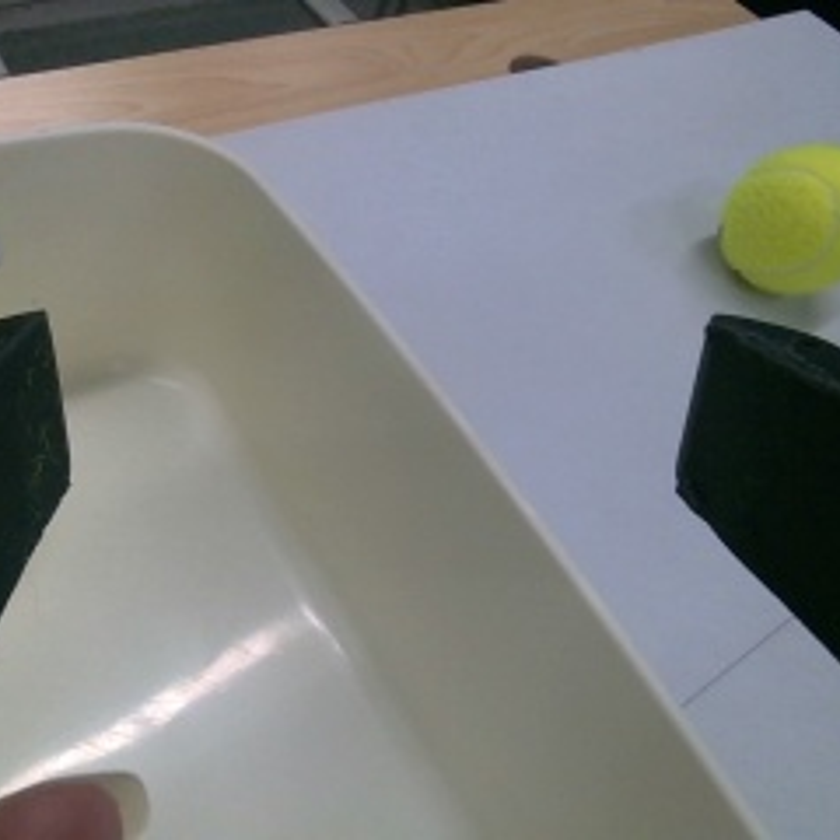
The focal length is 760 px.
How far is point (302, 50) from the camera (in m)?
0.454
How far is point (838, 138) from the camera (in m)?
0.467
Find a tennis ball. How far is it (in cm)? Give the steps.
Position in the image: (806, 215)
Opposite edges: (806, 145), (806, 292)
Apparent size = 292 - 145 = 147 px
Physical size ≈ 6.3 cm
Distance = focal length · physical size / apparent size = 760 · 6.3 / 147 = 32.6 cm
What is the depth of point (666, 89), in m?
0.462
